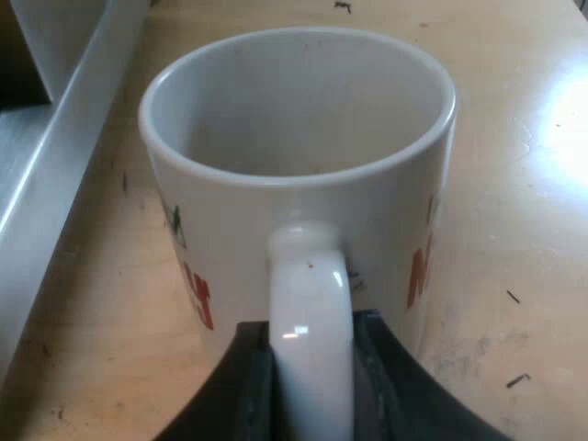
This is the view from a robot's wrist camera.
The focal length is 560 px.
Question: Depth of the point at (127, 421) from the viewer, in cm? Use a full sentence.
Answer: Measured from the camera, the point at (127, 421) is 19.4 cm away.

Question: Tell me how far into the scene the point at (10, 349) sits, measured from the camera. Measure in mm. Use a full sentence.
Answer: The z-distance from the camera to the point at (10, 349) is 189 mm.

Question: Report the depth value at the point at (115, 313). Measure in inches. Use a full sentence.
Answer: Relative to the camera, the point at (115, 313) sits at a depth of 8.8 in.

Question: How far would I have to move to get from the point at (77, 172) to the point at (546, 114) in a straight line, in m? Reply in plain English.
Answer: Straight-line distance, the point at (77, 172) to the point at (546, 114): 0.241 m.

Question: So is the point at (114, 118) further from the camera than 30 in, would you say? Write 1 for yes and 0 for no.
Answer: 0

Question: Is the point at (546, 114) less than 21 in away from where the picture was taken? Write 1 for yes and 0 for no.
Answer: 1

